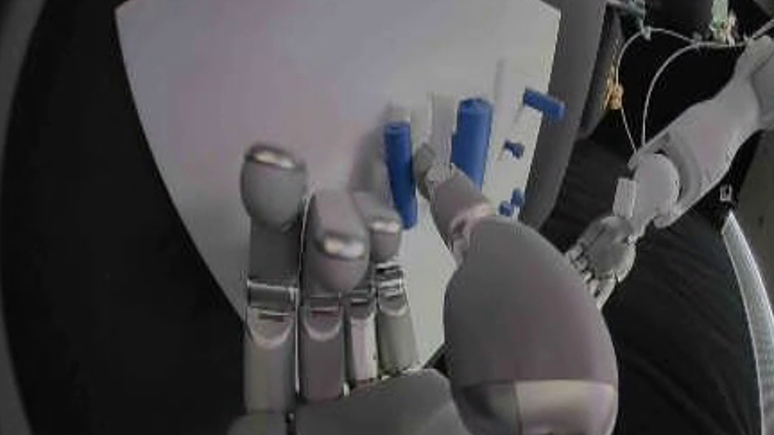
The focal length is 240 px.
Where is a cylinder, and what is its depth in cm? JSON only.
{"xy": [473, 140], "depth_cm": 14.7}
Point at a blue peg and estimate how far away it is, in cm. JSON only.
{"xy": [402, 169], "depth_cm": 13.0}
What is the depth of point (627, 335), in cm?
81.7
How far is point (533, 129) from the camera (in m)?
0.29
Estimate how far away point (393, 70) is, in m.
0.12
